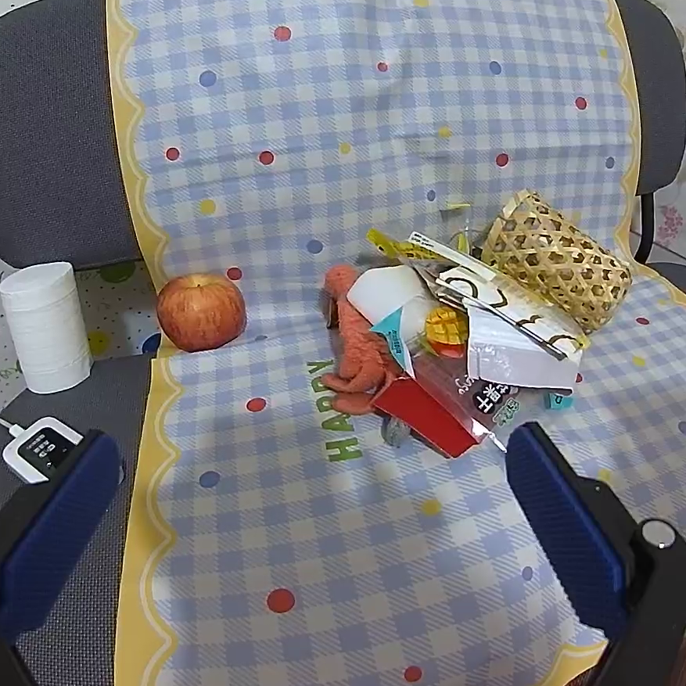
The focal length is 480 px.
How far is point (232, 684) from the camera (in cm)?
19.0
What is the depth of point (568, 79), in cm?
44.3
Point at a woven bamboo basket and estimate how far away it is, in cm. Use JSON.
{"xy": [556, 260], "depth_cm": 39.1}
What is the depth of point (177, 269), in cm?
46.1
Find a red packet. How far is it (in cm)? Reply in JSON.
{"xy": [427, 416], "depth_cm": 29.7}
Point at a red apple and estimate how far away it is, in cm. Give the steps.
Pixel: (202, 313)
Endpoints: (158, 320), (245, 303)
Size in the image = √((245 - 158)² + (320 - 303)²) = 89 px
Real size ≈ 8.2 cm
Depth = focal length × real size / size in the image = 480 × 8.2 / 89 = 44.2 cm
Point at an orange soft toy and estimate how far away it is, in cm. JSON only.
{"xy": [357, 338], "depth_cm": 34.7}
